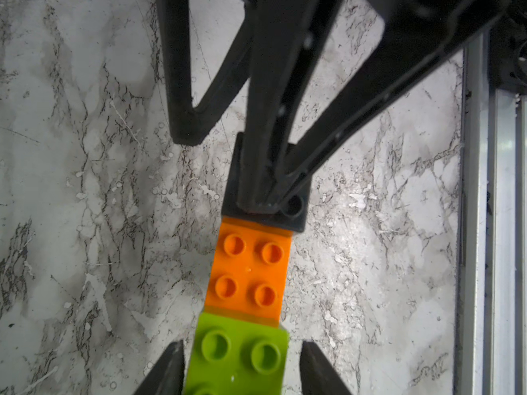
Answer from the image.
Suppose the picture is shown in a mirror. Does the metal rail located at (510,249) then appear on the left?
yes

If x increases rightward in the image, is the image x of the lime brick located at (234,377) minus the image x of the metal rail located at (510,249) positive or negative?
negative

To bring the camera into contact with one of the metal rail located at (510,249) or the lime brick located at (234,377), which needs more travel?
the metal rail

